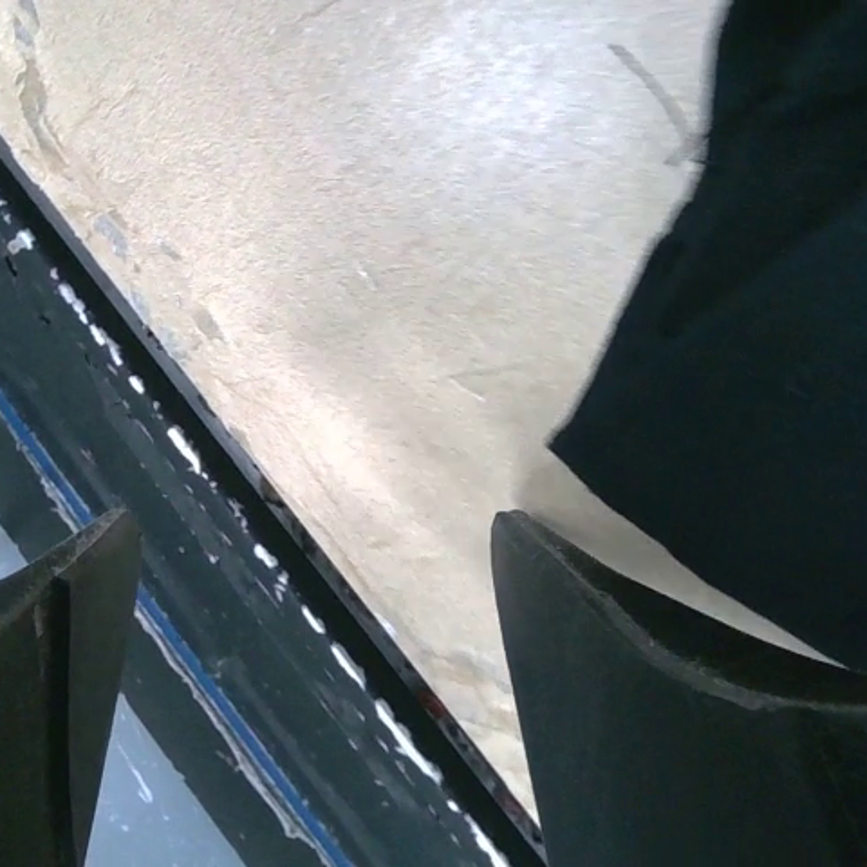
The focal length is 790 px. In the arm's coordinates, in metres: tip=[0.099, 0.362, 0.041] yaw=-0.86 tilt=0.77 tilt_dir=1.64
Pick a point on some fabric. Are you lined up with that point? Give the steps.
Fabric: at (822, 425)
Going straight down, the gripper lands at: (402, 467)
Offset right in the picture: about 0.075 m
Offset up in the picture: about 0.038 m
Picture right, in the arm's axes = (cos(yaw), sin(yaw)) = (cos(-0.86), sin(-0.86)) = (0.652, -0.758)
Picture up, in the arm's axes = (-sin(yaw), cos(yaw)) = (0.758, 0.652)
Move = offset right * picture right + offset up * picture up = 0.075 * (0.652, -0.758) + 0.038 * (0.758, 0.652) = (0.078, -0.032) m
Goal = tip + move = (0.099, 0.362) + (0.078, -0.032) = (0.177, 0.330) m
Length of the move = sqrt(0.078^2 + (-0.032)^2) = 0.084 m
Lined up (within 0.02 m)? 0.084 >= 0.02, so no
